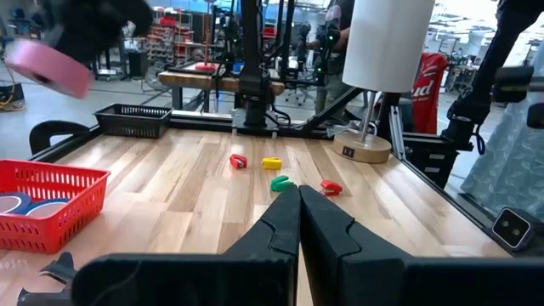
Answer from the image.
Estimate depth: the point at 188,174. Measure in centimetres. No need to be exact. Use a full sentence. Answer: The camera is separated from the point at 188,174 by 51 centimetres.
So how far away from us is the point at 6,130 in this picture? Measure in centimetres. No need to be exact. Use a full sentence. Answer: The distance from the camera to the point at 6,130 is 243 centimetres.
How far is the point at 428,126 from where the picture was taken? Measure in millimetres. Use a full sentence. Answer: The camera sees the point at 428,126 at a depth of 1395 millimetres.
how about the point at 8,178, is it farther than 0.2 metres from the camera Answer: Yes
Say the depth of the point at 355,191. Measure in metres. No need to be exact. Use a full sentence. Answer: Seen from the camera, the point at 355,191 lies at a depth of 0.51 metres.
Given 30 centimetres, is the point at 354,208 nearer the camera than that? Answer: No
